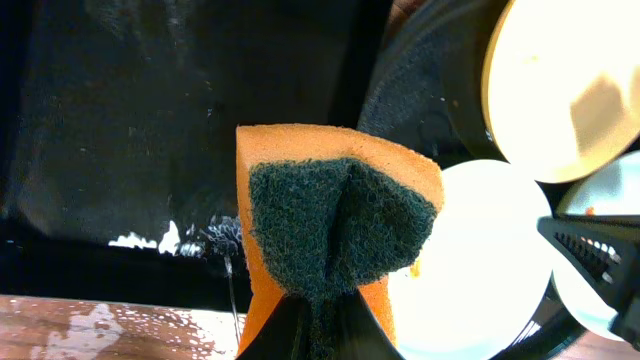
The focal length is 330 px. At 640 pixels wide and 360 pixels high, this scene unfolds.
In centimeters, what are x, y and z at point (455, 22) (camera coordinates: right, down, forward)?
(10.0, -11.9, 24.3)

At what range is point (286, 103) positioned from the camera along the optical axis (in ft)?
0.706

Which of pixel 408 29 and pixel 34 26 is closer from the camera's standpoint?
pixel 34 26

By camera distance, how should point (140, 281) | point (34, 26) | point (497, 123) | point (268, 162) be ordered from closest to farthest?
point (268, 162) < point (34, 26) < point (140, 281) < point (497, 123)

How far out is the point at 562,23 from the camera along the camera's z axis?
0.255m

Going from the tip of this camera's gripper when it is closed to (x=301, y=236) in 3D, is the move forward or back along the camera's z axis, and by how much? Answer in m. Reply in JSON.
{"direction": "back", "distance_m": 0.020}

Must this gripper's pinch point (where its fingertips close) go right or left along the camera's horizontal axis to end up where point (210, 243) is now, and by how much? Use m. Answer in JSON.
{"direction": "left", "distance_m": 0.074}

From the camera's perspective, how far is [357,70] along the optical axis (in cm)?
22.5

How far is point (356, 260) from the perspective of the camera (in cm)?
7.9

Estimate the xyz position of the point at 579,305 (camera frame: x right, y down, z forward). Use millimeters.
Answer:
(257, 125, 321)

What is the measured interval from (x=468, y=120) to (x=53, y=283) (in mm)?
302

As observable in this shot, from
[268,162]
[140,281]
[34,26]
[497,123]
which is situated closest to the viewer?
[268,162]

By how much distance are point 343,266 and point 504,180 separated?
0.799ft

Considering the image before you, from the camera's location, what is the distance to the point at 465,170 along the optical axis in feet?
0.848

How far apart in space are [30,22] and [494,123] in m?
0.301

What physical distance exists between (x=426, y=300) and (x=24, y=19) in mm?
327

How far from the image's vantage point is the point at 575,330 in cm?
35.2

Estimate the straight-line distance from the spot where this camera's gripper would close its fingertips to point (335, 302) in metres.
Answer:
0.017

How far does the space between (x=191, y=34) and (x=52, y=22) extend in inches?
2.69

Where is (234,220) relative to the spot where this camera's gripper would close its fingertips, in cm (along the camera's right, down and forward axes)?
(-5.8, -0.7, 12.4)

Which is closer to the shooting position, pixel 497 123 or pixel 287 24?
pixel 287 24

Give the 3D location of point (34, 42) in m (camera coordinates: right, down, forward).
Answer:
(-0.151, -0.072, 0.169)

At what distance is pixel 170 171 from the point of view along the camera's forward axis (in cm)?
20.1

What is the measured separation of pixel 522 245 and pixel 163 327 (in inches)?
12.06

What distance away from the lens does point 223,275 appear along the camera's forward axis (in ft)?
0.730

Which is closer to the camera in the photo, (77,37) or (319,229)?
(319,229)

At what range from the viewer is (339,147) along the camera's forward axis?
0.083 m
